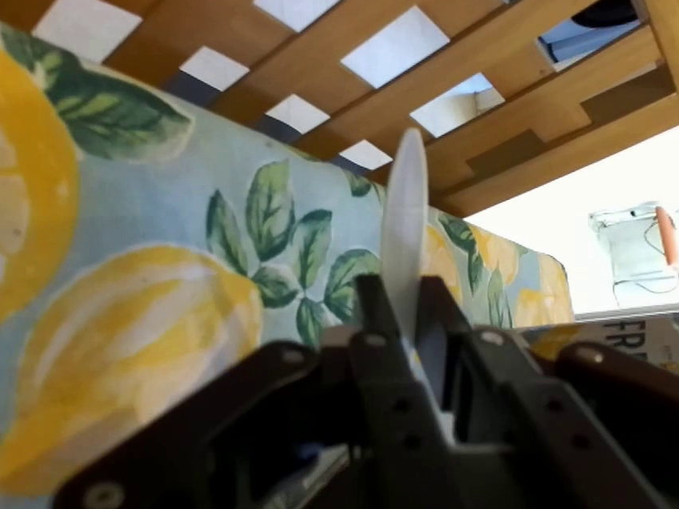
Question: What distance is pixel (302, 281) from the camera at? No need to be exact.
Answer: 21 centimetres.

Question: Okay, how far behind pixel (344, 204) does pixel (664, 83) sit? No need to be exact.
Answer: 6 centimetres.

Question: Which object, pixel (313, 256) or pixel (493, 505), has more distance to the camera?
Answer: Pixel (313, 256).

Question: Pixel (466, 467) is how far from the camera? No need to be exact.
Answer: 9 centimetres.

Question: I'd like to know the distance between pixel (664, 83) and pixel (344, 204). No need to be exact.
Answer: 19 centimetres.

